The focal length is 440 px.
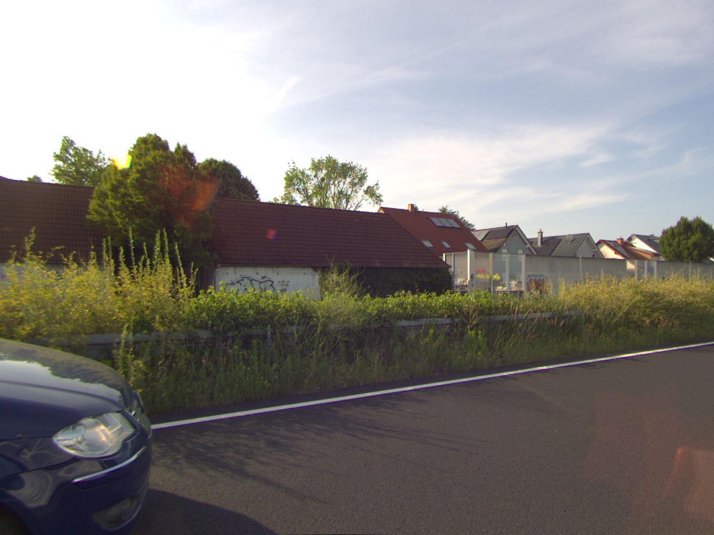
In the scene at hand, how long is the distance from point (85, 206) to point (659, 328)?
22128 millimetres

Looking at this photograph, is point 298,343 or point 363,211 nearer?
point 298,343

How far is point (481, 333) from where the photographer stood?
8.27 m

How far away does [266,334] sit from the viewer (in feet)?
19.2

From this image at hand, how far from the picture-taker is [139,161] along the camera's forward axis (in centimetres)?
2112

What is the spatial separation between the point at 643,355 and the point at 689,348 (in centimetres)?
173

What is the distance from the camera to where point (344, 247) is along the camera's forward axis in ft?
94.7

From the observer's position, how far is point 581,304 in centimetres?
1066

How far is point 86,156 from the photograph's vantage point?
160 feet

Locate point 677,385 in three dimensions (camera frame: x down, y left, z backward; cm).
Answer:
(154, -432, -608)

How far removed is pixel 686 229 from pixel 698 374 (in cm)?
6148

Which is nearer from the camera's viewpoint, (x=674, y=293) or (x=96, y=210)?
(x=674, y=293)

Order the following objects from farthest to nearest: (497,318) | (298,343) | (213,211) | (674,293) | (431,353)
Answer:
(213,211), (674,293), (497,318), (431,353), (298,343)

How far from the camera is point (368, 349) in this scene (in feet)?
22.8

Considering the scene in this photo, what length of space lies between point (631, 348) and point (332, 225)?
73.9 ft

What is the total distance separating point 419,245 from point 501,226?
2583 cm

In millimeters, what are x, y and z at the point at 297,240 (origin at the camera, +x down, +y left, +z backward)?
(-1584, 3749, -27293)

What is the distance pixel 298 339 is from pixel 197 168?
60.8 ft

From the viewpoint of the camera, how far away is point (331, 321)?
22.4ft

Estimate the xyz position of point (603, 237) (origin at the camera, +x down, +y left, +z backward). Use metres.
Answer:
(-4.51, -38.87, -70.85)

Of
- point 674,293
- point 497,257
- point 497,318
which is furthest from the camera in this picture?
point 497,257

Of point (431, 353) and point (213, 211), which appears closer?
point (431, 353)

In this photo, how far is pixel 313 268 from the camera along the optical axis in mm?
27123
